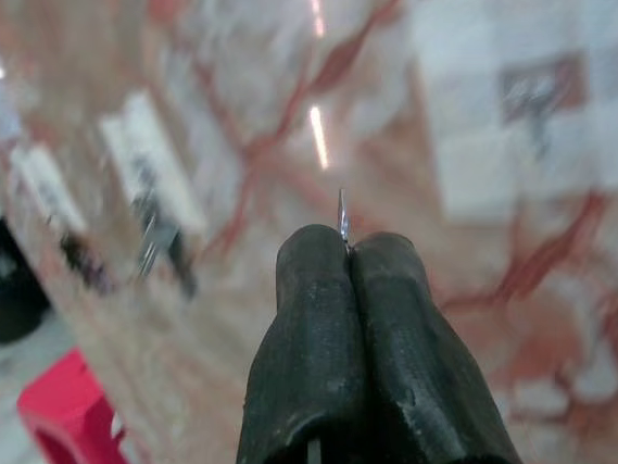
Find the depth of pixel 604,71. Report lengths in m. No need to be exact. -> 0.15 m.
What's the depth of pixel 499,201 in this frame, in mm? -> 197 mm.
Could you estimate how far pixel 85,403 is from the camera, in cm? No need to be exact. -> 89 cm.
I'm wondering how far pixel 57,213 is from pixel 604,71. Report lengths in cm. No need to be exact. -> 53 cm.
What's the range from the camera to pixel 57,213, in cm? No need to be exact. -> 51 cm.
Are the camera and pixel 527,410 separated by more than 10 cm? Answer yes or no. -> Yes.
